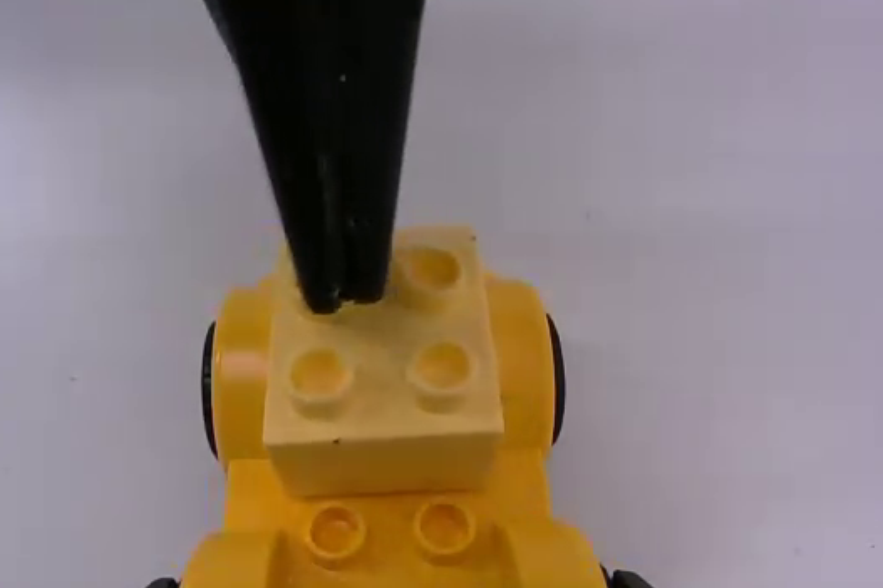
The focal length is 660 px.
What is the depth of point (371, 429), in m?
0.084
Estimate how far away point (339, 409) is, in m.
0.084
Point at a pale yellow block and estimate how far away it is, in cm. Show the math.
Position in the image: (386, 342)
Edges: (267, 365), (497, 357)
Size in pixels = √((497 − 267)² + (365 − 357)²) = 230 px
True size ≈ 3.0 cm
Depth = focal length × true size / size in pixels = 660 × 3.0 / 230 = 8.6 cm
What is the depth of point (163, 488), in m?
0.123
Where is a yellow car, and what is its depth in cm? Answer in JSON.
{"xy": [392, 496], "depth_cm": 9.4}
